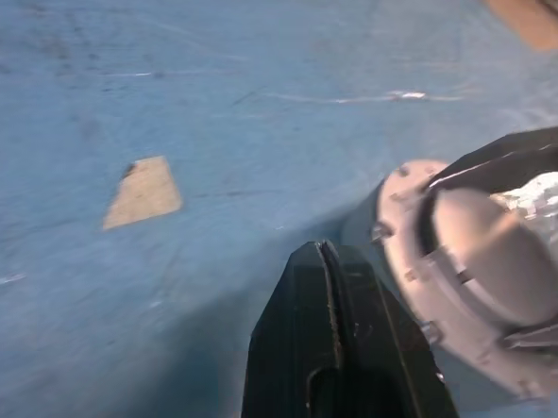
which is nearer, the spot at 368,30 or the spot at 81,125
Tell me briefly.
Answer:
The spot at 81,125, it seems.
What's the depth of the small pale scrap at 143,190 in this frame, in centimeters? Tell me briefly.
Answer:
Estimated at 13.6 cm.
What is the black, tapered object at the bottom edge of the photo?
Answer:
It appears to be part of the gripper holding the camera.
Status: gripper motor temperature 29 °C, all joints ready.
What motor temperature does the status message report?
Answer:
29 °C
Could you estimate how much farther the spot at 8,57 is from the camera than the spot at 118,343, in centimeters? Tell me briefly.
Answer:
3.9 cm, approximately.
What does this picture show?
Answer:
A close, slightly blurry view of a scuffed blue surface with a pale scrap on it, a dark gripper tip at the bottom, and a rounded grey fixture with bolts around its rim at the right.
